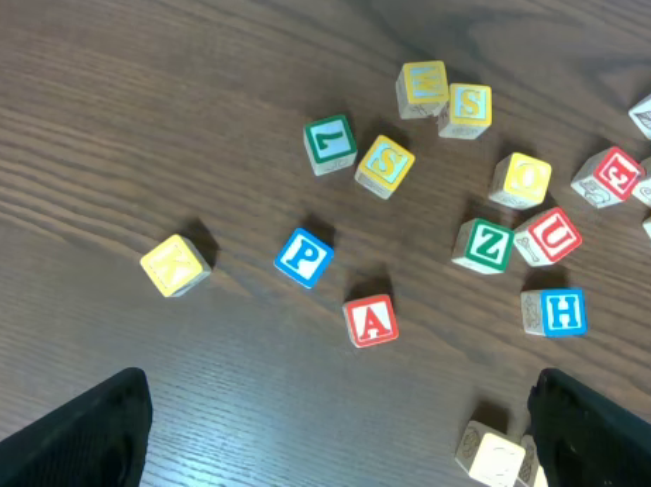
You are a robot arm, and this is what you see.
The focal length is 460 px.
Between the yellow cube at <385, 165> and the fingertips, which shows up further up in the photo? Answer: the yellow cube at <385, 165>
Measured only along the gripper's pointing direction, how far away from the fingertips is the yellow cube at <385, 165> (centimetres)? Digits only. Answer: 23.2
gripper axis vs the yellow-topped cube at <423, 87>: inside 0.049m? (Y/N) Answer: N
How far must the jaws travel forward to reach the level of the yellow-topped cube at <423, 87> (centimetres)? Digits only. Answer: 26.5
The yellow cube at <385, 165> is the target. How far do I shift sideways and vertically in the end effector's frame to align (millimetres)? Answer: right by 33; down by 24
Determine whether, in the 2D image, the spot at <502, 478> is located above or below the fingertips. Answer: below
